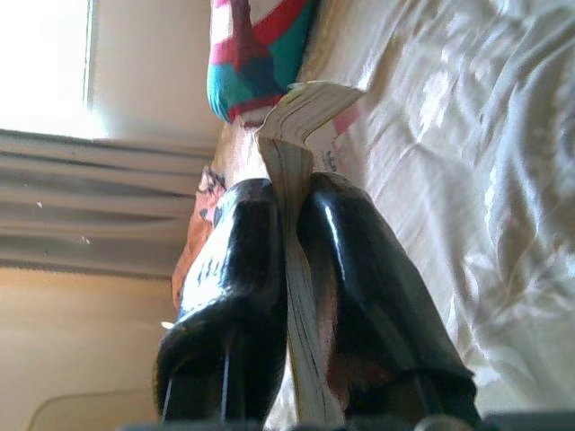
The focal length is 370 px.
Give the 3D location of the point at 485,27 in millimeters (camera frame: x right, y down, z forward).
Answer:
(178, -164, 316)

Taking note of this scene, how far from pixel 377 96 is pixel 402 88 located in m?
0.046

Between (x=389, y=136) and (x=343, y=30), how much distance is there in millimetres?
256

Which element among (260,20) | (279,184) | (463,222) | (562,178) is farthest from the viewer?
(260,20)

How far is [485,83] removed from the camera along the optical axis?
0.993ft

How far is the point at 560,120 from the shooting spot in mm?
240

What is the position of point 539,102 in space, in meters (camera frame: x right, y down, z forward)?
(0.182, -0.078, 0.254)

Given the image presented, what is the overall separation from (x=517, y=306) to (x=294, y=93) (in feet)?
0.773

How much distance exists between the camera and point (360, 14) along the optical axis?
0.528 meters

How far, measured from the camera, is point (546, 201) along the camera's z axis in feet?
0.778

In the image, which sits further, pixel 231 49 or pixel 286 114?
pixel 231 49

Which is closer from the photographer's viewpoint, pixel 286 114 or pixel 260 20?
pixel 286 114

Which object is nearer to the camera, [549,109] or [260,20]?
[549,109]

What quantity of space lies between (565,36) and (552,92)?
41mm

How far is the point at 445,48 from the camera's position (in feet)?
1.174

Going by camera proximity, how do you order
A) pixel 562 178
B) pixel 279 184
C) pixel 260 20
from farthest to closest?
pixel 260 20 → pixel 562 178 → pixel 279 184

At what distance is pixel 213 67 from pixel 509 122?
0.602 meters

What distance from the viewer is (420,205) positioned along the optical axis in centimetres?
35.6

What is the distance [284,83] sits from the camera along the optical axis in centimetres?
70.9

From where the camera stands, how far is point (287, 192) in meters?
0.085

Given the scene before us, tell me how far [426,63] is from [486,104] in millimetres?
110

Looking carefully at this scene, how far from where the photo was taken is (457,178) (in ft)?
1.032

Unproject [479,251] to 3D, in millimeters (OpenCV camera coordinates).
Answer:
(151, 32, 279)
